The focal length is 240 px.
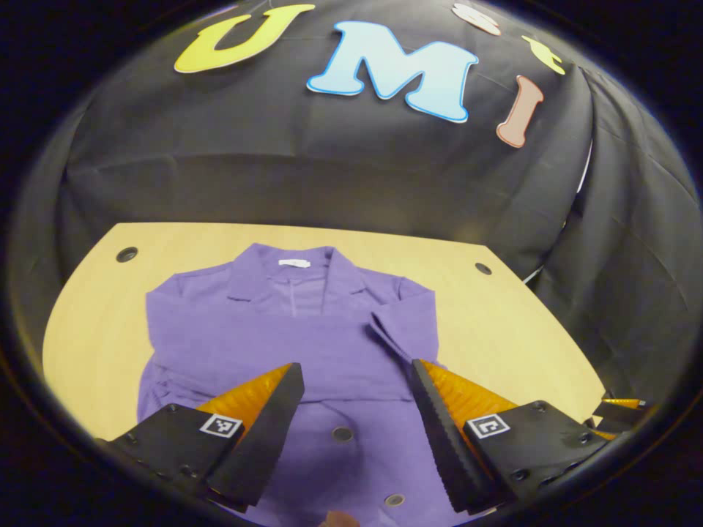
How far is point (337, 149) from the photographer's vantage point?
1.528 feet

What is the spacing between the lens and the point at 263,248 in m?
0.421

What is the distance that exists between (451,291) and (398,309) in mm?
185

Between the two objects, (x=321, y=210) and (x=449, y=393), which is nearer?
(x=449, y=393)

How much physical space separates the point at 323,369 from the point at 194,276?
278mm

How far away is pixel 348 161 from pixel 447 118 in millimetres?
273

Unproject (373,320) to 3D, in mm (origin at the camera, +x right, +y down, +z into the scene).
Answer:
(29, 84, 297)

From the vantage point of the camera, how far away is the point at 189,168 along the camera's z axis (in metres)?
0.424

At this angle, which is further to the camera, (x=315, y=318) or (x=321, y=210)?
(x=321, y=210)

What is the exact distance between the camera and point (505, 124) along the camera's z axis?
0.433 m

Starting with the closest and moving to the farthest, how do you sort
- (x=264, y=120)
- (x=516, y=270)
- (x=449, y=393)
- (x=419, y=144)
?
1. (x=449, y=393)
2. (x=264, y=120)
3. (x=419, y=144)
4. (x=516, y=270)

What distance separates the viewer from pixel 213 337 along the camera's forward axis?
0.238 m

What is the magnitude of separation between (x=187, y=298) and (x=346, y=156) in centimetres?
45.3

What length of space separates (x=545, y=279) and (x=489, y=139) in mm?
591

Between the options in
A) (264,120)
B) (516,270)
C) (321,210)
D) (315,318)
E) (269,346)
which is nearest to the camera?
(269,346)

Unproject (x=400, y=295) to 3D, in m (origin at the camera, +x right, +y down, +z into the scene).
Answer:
(0.089, 0.065, 0.410)

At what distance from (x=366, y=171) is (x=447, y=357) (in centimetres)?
46.8

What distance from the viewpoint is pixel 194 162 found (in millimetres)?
419

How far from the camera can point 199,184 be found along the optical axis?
456 millimetres

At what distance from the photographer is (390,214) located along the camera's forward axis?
59.8 cm

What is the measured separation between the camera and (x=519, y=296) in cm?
50.0

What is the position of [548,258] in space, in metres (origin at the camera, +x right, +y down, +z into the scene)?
(0.732, -0.027, 0.643)
